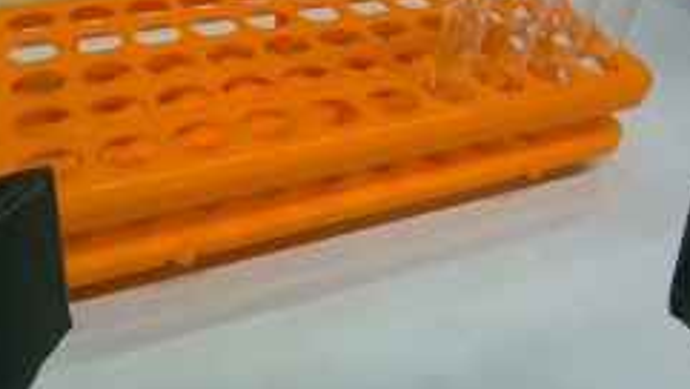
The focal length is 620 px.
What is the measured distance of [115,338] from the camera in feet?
0.630

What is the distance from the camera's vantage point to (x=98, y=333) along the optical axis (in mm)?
192

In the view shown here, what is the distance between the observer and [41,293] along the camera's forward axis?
0.078 meters

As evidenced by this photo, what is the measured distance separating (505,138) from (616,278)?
0.211 feet

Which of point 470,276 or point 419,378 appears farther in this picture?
point 470,276

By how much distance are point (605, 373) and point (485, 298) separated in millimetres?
43

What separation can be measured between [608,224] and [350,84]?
118 millimetres

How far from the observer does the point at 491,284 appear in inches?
8.80

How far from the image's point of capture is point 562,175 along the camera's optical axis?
0.891 ft

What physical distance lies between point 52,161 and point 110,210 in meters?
0.025

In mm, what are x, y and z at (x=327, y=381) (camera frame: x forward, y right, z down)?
(189, -6, 56)

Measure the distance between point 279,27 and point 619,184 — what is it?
0.519 feet

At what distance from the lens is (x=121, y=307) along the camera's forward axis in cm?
20.0

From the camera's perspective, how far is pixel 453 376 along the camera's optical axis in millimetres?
195

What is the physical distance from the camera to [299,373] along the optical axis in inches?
7.49

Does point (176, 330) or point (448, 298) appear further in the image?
point (448, 298)

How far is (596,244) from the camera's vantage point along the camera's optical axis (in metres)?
0.243

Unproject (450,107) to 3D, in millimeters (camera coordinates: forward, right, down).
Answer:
(216, 36, -30)

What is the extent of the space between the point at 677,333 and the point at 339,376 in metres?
0.116

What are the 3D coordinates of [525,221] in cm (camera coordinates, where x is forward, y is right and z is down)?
(24.9, 7.0, 1.0)

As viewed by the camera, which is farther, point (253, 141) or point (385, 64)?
point (385, 64)
